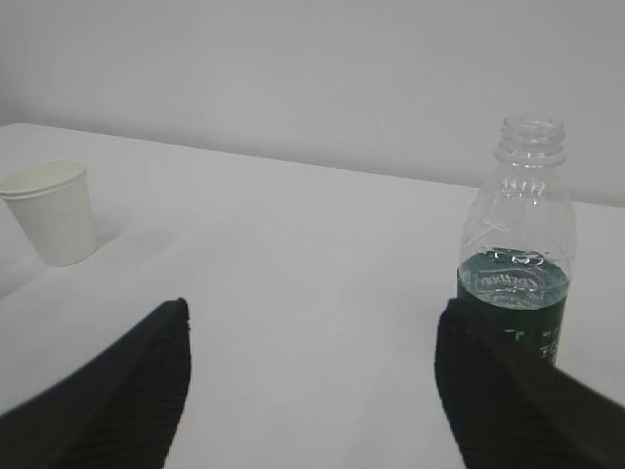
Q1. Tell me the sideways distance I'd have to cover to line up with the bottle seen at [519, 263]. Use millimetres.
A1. right: 109mm

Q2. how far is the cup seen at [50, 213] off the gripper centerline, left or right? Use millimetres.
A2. left: 222mm

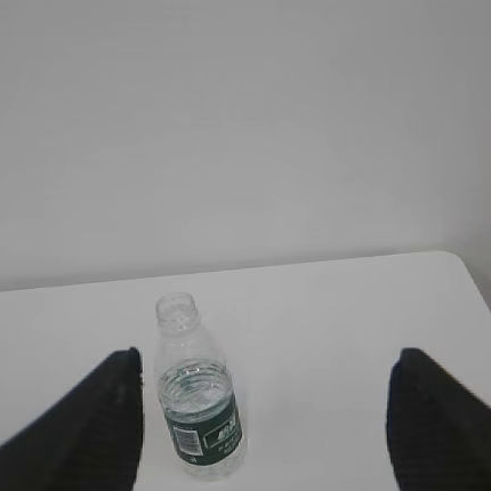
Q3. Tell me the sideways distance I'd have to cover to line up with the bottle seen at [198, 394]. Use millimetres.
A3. left: 44mm

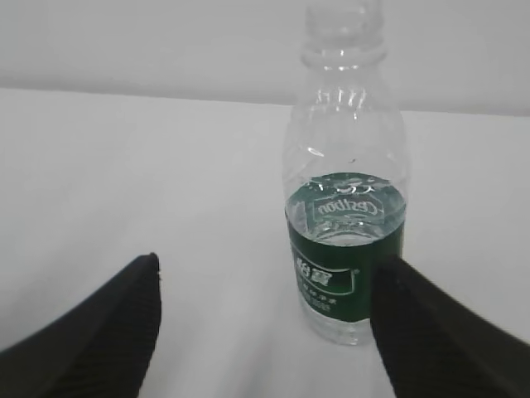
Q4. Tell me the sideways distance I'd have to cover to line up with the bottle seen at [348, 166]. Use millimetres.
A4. right: 36mm

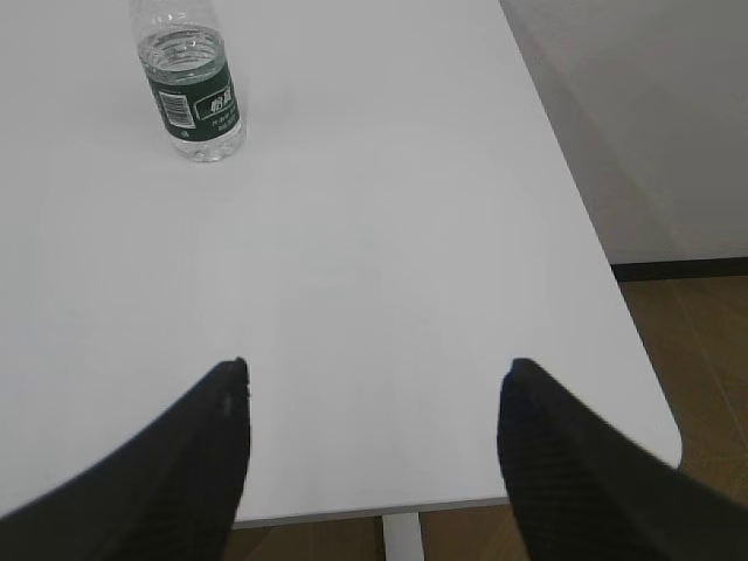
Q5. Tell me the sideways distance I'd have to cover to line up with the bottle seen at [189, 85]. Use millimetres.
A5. left: 122mm

